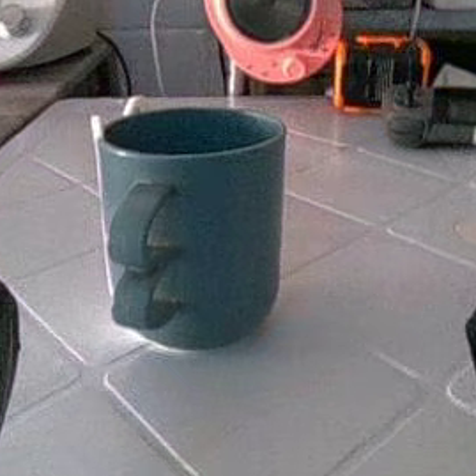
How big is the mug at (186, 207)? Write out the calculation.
True span ≈ 10.9 cm
Opposite edges: (182, 349), (190, 107)
Apparent span = √((190 - 182)² + (349 - 107)²) = 242 px
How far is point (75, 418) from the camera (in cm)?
26.7
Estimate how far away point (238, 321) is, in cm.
29.5
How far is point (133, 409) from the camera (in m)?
0.271
